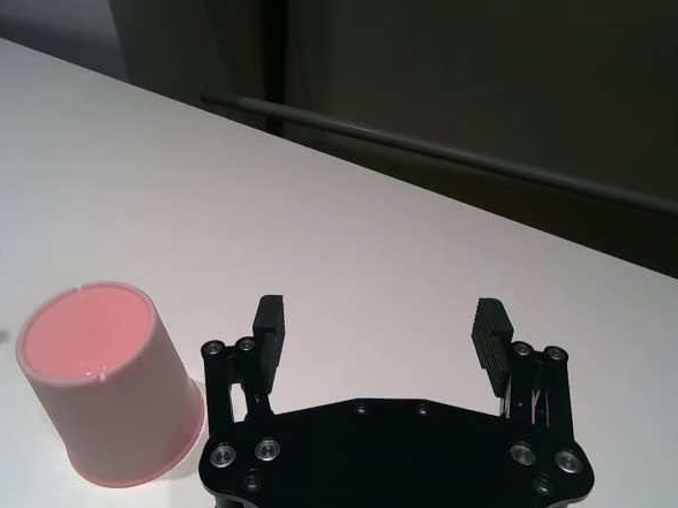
From the viewpoint of this photo, point x=615, y=66 is 693 mm away.
distance from the cup at x=108, y=400 to point x=664, y=488 is roughly 278 mm
Seen from the camera, the cup at x=108, y=400 lies at a depth of 178 mm.
As the crow flies, point x=232, y=379 to point x=248, y=104 is 712 mm.
Seen from the camera, of point x=587, y=298 and point x=664, y=488 the further one is point x=587, y=298.
The distance between the lens and point x=248, y=104 is 775 mm.
Relative to the camera, point x=232, y=379 sits at a depth of 139 mm.
distance from point x=587, y=298 to point x=50, y=105 is roughly 542 mm
